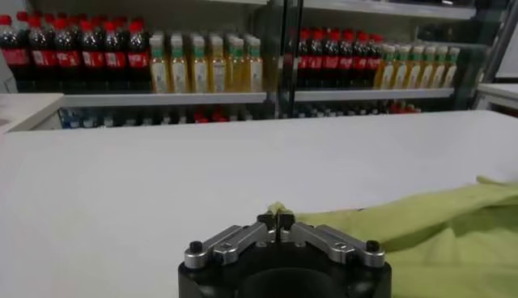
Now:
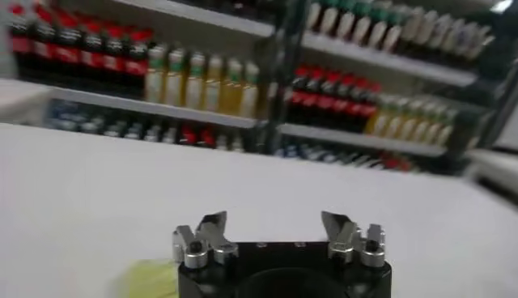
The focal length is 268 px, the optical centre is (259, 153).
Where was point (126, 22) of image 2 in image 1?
[113, 16]
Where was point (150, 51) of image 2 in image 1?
[150, 40]
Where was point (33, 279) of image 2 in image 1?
[156, 259]
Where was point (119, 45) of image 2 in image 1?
[116, 40]
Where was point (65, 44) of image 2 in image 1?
[62, 48]
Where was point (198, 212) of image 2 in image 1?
[268, 178]
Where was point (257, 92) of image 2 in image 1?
[262, 64]
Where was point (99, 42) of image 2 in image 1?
[95, 40]
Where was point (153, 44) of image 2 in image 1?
[147, 33]
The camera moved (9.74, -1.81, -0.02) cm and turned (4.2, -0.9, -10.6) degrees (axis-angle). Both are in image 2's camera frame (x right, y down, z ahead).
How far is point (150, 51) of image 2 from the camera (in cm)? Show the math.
Match in image 1: (150, 40)
Lens distortion: small
With the camera's turn undone = (150, 40) rotated by (-4.2, 0.9, 10.6) degrees = (178, 46)
Parallax in x = 178 − 150 = 28 px
Pixels from centre = 178 − 259 = -81 px
Depth = (focal length × move right − pixels from centre × move ahead) / parallax = (268 × 9.74 − (-81) × (-0.02)) / 28 = (2610.32 − 1.62) / 28 = 2608.7 / 28 = 93.2 cm
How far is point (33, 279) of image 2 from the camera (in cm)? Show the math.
Match in image 1: (156, 259)
Lens distortion: small
With the camera's turn undone = (156, 259) rotated by (-4.2, 0.9, 10.6) degrees = (138, 260)
Parallax in x = 138 − 33 = 105 px
Pixels from centre = 138 − 259 = -121 px
Depth = (focal length × move right − pixels from centre × move ahead) / parallax = (268 × 9.74 − (-121) × (-0.02)) / 105 = (2610.32 − 2.42) / 105 = 2607.9 / 105 = 24.8 cm
